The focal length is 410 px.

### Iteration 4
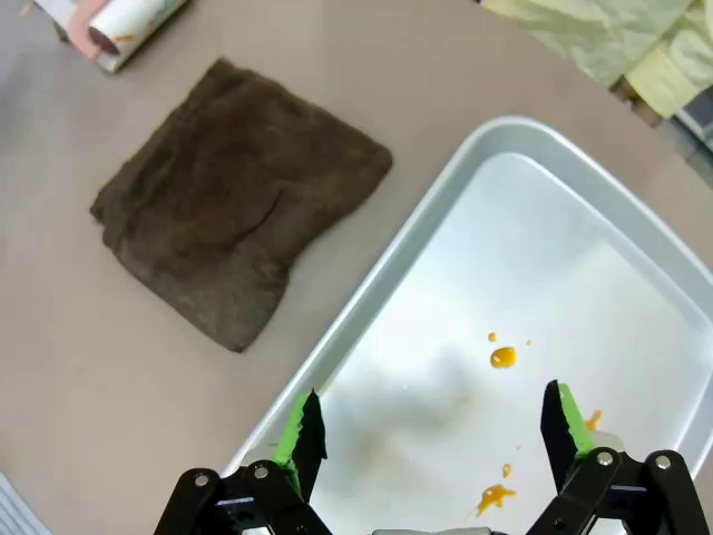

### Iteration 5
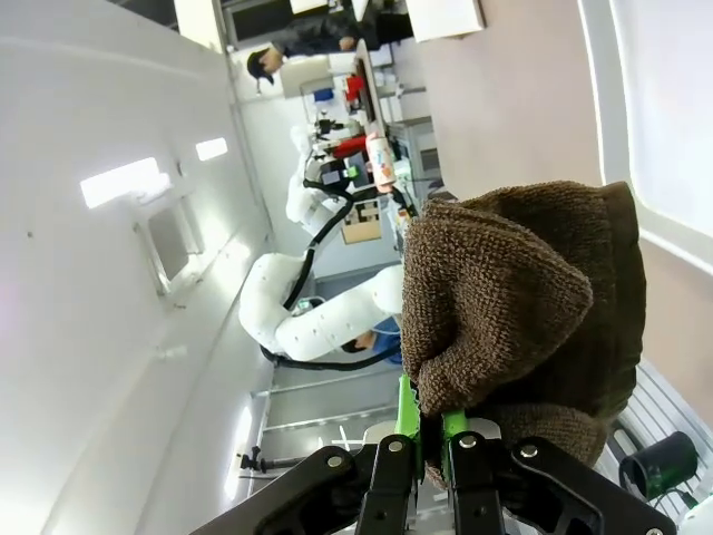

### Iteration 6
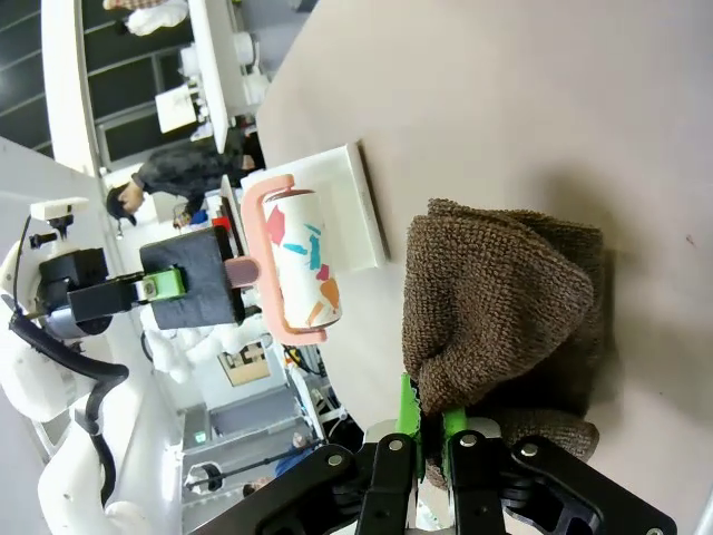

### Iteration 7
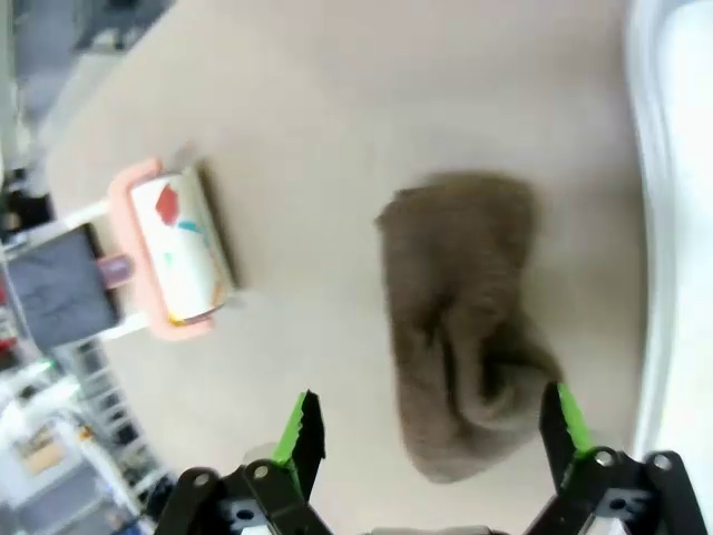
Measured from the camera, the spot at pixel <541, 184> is 16.8 cm away.
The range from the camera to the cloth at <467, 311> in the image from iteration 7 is 17.9 cm.
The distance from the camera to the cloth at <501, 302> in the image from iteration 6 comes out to 10.3 cm.
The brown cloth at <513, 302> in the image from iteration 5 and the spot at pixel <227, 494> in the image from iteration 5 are 329.9 cm apart.
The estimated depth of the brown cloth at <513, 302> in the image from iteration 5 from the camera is 9.8 cm.
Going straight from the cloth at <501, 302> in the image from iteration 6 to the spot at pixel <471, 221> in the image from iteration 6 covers 2.4 cm.
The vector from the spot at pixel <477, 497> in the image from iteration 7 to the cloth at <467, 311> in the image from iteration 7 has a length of 17.1 cm.
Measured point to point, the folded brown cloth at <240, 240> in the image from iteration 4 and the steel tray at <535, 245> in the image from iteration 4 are 19.2 cm apart.
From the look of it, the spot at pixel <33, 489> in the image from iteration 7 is 339.3 cm from the camera.
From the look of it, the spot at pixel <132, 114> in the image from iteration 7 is 33.5 cm from the camera.
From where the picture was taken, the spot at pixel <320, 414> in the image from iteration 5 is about 395.6 cm away.
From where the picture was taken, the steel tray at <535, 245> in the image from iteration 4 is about 25.2 cm away.
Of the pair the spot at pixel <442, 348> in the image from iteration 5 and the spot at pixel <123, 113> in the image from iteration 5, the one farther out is the spot at pixel <123, 113> in the image from iteration 5.
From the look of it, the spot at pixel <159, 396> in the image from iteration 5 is 234.6 cm from the camera.
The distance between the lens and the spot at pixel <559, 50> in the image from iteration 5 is 34.2 cm.
